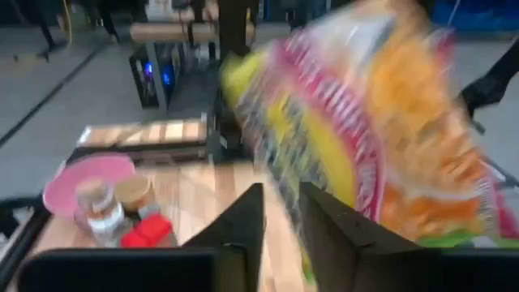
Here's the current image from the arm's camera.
The packet near x=366, y=122: nearer than 2 centimeters to the end effector's fingertips? Answer yes or no. -> No.
